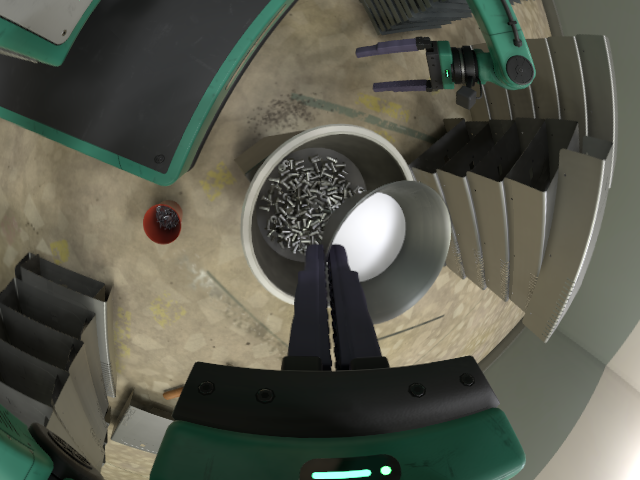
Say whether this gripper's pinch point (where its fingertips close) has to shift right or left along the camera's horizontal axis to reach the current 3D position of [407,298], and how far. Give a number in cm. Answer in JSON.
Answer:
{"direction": "right", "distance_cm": 6.9}

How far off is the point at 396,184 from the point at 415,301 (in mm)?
103

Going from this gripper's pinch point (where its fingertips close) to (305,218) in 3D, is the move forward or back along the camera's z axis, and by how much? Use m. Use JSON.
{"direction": "forward", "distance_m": 0.094}

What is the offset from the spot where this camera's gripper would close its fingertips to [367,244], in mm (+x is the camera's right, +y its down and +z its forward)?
(35, -7, 30)

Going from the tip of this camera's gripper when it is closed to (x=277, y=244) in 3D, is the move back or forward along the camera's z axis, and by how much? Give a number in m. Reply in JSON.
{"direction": "forward", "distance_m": 0.100}

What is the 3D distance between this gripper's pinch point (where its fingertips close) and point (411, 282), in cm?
8.5

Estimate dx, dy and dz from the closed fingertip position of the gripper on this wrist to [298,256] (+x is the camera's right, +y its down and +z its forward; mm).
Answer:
(-28, 8, 115)

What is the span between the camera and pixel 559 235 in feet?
0.887

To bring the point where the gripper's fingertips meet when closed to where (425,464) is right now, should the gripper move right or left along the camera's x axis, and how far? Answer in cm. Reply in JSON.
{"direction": "right", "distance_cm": 1.7}

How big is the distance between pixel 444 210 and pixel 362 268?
8.2cm

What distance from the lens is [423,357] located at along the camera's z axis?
1067 mm

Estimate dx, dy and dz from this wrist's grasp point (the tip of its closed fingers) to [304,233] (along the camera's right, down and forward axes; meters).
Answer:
(-0.020, -0.017, 0.098)

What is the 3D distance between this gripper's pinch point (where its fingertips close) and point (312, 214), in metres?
0.106

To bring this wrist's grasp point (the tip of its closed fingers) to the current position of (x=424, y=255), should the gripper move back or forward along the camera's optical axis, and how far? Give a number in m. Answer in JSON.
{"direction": "forward", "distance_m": 0.029}

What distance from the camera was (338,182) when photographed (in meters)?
0.261

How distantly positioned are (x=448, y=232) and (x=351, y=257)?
0.264ft

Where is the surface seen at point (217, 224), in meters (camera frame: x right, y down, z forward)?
(-0.215, -0.033, 0.488)

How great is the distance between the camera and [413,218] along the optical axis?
0.195 metres

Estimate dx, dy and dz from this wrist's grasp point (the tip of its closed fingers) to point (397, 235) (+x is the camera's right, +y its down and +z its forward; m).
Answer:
(0.063, -0.014, 0.039)

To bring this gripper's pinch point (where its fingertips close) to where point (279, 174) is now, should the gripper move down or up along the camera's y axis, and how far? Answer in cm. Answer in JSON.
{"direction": "up", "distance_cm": 7.5}
